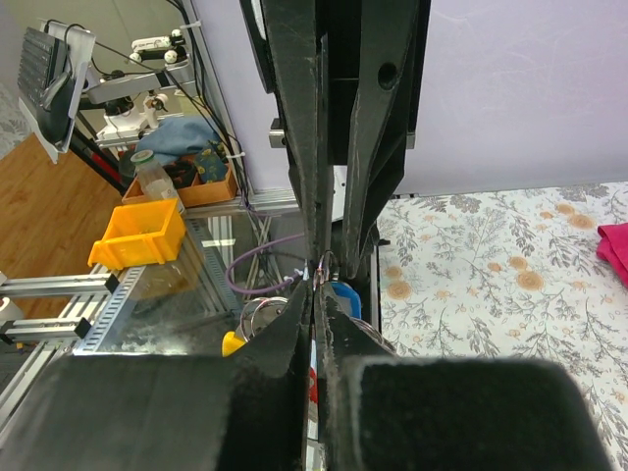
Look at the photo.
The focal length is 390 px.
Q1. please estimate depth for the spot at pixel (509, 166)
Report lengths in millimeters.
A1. 810 millimeters

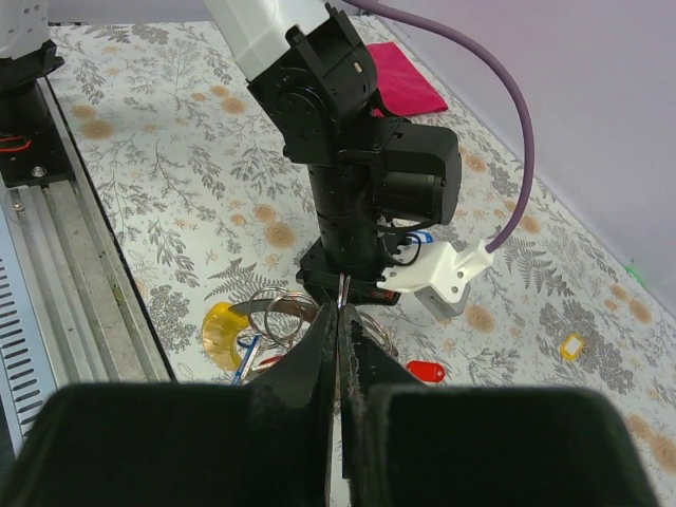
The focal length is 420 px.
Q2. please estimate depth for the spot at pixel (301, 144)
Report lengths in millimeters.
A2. 290 millimeters

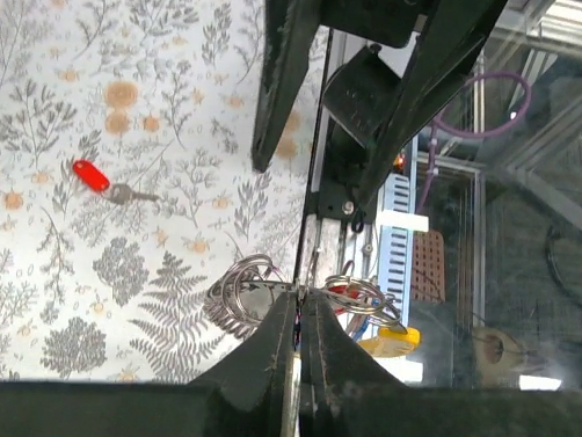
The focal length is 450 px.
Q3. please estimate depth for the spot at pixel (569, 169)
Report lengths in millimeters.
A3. 601 millimeters

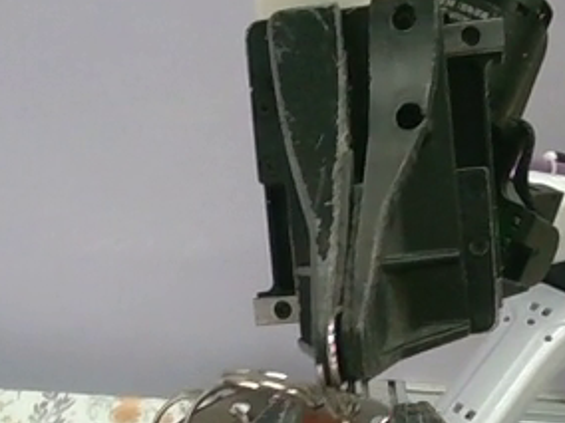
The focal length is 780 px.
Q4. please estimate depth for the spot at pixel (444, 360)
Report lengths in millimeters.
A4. 812 millimeters

